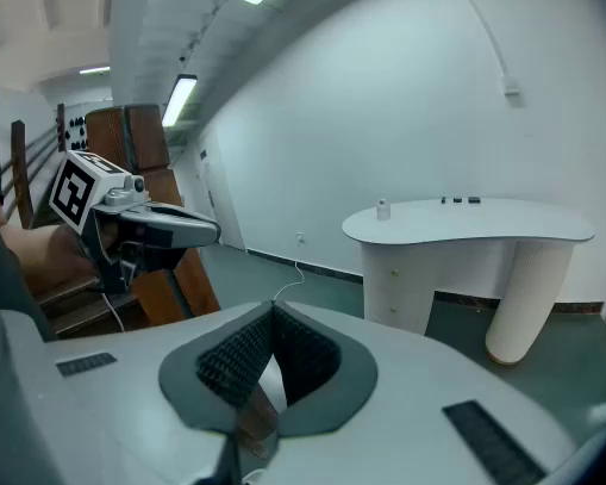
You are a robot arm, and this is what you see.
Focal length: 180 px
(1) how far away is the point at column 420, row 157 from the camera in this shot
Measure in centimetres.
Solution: 95.7
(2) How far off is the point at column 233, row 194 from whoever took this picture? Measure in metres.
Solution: 2.399
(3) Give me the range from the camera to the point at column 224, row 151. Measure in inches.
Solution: 83.8
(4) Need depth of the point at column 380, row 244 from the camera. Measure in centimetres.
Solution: 68.1
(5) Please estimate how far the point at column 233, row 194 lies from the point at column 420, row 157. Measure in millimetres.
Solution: 2265
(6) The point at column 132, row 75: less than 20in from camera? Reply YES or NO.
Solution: NO
